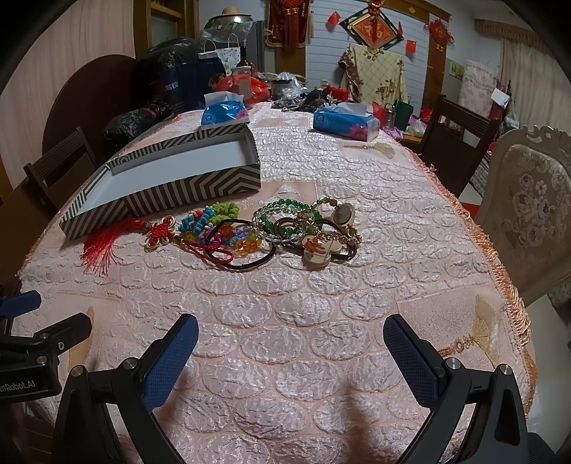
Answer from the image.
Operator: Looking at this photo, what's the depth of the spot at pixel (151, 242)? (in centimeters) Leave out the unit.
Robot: 20.7
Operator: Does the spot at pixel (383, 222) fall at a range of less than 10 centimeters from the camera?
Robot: no
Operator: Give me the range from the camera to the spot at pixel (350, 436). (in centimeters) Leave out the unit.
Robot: 9.5
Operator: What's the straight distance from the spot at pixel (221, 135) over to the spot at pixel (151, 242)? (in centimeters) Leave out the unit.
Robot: 29.4
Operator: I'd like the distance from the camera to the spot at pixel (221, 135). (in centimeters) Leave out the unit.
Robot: 39.1
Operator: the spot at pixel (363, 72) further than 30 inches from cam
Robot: yes
